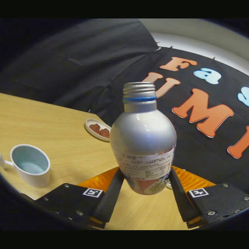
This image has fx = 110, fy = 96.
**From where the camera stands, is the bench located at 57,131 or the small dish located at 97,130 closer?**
bench

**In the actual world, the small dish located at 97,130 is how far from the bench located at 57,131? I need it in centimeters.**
27.6

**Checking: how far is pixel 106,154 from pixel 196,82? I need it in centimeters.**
84.5

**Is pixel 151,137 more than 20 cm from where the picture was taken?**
No

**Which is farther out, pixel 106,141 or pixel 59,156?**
pixel 106,141

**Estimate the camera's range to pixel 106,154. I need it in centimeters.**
49.6

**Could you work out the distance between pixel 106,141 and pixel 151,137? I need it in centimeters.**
53.7

